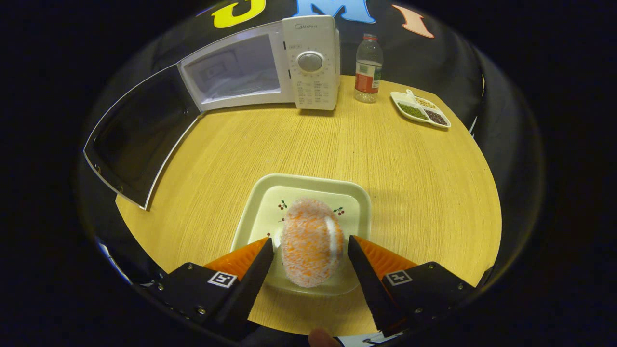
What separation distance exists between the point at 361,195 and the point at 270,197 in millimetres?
119

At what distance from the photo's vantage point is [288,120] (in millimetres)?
293

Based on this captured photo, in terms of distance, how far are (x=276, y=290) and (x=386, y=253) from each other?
0.417ft

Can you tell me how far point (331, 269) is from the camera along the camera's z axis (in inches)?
4.59

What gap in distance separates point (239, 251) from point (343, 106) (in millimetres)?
358

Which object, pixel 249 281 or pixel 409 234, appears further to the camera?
pixel 409 234

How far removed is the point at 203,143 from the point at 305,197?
0.916 ft

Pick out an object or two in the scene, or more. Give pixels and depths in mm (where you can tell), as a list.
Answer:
- square cream plate [308,180]: 195 mm
- plastic bottle [368,67]: 234 mm
- wooden table [395,159]: 213 mm
- white microwave [270,67]

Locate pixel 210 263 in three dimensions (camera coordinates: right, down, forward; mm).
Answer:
(-75, 75, 80)

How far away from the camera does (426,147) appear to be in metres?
0.221

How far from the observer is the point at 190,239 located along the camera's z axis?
162 mm

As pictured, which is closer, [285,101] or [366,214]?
[366,214]

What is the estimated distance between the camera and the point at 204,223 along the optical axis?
0.582 ft

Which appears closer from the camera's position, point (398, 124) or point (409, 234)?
point (409, 234)

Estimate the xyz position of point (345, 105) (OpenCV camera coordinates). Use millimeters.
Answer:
(84, -189, 314)

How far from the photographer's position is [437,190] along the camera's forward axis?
17.3 cm

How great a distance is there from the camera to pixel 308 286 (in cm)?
10.9

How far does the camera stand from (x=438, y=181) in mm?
180
